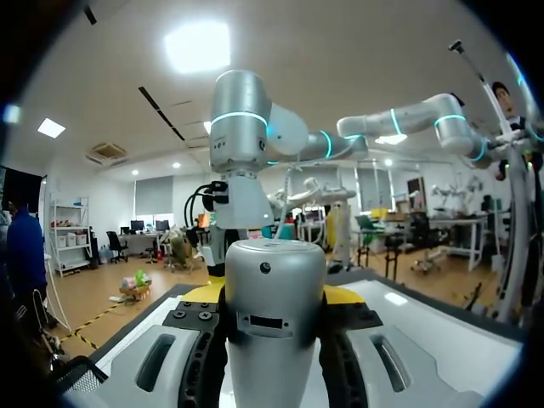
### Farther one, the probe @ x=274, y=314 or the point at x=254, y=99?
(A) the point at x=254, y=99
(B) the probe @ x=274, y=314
(A)

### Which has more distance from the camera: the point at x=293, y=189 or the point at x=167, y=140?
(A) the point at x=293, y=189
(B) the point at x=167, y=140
(A)

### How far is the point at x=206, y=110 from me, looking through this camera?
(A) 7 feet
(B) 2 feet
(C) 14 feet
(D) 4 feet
(A)

